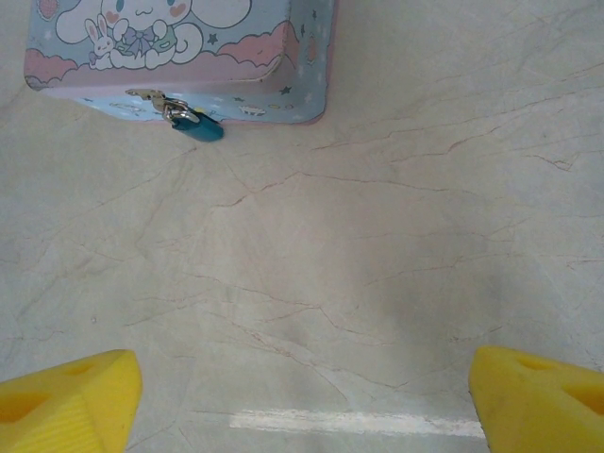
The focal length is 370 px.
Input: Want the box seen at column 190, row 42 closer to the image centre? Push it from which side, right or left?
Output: left
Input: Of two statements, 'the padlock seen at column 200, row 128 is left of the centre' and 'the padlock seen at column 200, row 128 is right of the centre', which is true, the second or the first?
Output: the first
